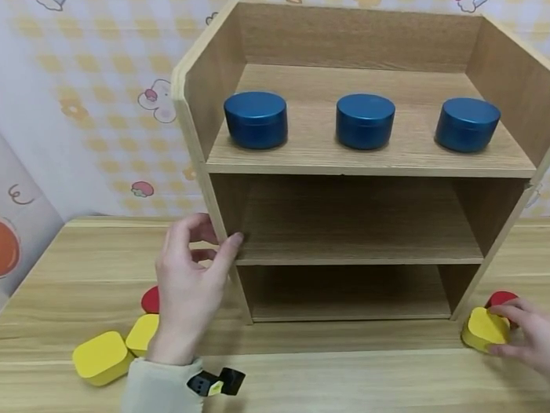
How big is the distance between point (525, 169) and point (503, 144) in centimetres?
4.7

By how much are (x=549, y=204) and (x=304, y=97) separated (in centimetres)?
57.8

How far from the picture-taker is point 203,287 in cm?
37.6

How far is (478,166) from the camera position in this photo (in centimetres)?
30.9

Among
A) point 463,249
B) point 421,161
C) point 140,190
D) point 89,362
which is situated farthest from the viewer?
point 140,190

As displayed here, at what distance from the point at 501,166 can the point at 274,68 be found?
326 mm

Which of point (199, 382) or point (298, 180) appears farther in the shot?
point (298, 180)

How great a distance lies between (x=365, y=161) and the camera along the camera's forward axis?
0.32m

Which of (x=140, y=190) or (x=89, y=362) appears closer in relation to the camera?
(x=89, y=362)

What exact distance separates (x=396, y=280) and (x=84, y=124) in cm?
54.8

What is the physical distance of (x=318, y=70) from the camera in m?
0.49

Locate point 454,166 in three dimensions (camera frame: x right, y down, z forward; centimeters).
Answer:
(16.1, -4.1, 30.9)

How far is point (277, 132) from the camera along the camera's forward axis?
341 mm

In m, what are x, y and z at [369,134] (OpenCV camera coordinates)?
(0.086, -0.074, 0.330)

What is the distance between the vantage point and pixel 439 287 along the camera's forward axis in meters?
0.55

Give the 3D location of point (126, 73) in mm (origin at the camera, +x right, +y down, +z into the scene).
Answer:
(-194, -197, 554)

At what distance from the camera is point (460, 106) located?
0.32m

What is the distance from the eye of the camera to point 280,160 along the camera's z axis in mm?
331

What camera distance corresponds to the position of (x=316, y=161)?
32.7cm

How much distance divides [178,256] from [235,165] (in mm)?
118

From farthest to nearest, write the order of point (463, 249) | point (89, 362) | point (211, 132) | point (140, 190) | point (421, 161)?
1. point (140, 190)
2. point (89, 362)
3. point (463, 249)
4. point (211, 132)
5. point (421, 161)

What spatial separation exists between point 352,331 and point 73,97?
0.54 m

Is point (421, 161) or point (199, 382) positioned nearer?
point (421, 161)
